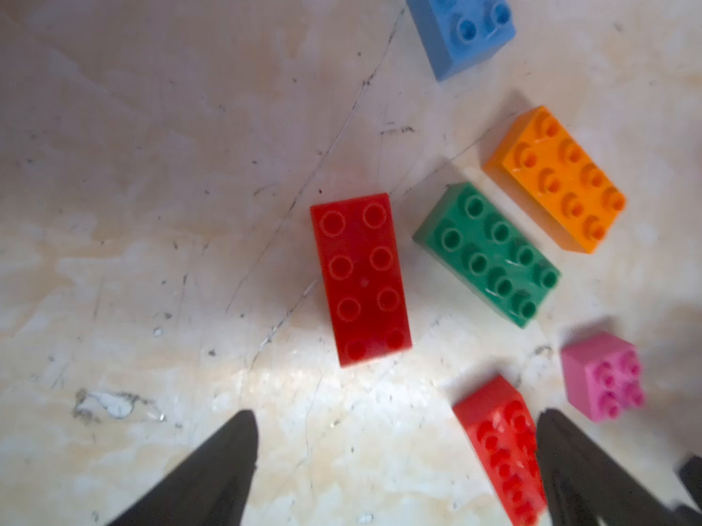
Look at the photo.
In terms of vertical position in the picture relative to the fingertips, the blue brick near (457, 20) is further up.
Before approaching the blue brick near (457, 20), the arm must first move 2.4 cm to the right and 10.7 cm up.
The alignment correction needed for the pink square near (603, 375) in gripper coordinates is 10.2 cm to the right and 3.5 cm down.
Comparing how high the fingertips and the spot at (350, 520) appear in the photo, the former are higher.
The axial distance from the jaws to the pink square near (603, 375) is 5.0 cm.
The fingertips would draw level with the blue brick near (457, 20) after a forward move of 8.7 cm.
